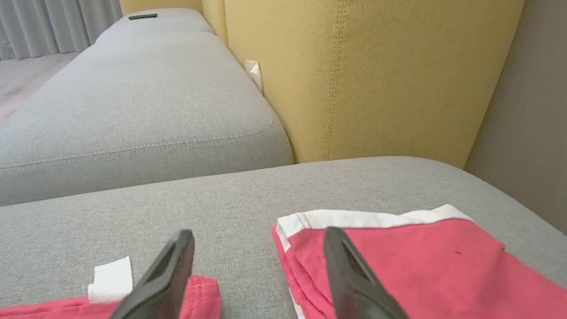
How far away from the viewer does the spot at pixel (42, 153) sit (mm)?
Around 479 mm.
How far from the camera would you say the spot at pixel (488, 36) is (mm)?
Looks like 504 mm.
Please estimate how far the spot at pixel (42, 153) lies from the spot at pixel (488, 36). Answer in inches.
About 27.0 in apart.
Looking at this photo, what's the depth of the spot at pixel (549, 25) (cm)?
Close to 48.7 cm.
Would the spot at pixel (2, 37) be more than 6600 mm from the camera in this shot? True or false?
false
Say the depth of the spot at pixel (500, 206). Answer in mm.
Around 327 mm.
